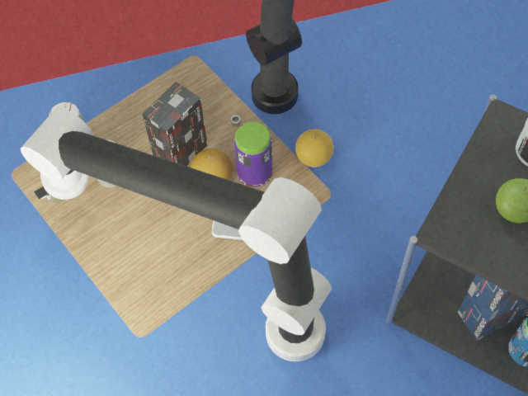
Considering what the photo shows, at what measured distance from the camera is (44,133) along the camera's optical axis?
1327 millimetres

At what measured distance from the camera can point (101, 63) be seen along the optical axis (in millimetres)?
2733

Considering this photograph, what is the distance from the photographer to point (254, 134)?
155.5 cm

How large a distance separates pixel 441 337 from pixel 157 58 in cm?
82.2

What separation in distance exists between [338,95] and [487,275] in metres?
0.660

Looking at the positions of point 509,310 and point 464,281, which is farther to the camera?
point 464,281

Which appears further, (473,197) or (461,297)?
(461,297)

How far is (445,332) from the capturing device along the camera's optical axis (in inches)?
58.79

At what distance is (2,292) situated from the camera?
1.562m

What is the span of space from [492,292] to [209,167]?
0.564 metres

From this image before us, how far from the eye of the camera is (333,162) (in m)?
1.678

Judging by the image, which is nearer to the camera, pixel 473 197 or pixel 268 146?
pixel 473 197

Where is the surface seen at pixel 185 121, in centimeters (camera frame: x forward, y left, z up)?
(156.5, 14.4, 13.9)

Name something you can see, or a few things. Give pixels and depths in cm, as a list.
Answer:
- box (176, 125): 154.5 cm

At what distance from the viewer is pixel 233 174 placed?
1.669 m

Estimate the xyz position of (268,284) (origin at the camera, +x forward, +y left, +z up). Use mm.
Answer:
(1559, -8, -157)

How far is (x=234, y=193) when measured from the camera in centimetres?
117.2

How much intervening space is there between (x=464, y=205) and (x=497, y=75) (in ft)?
2.007
